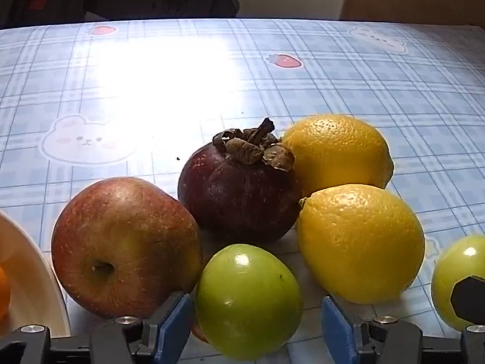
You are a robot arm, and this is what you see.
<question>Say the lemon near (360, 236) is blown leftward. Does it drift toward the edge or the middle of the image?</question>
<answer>the middle</answer>
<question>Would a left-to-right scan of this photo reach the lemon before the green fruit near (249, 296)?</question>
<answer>no</answer>
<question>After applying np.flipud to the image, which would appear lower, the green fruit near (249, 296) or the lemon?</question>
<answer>the lemon</answer>
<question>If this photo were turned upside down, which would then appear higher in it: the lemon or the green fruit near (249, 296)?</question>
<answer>the green fruit</answer>
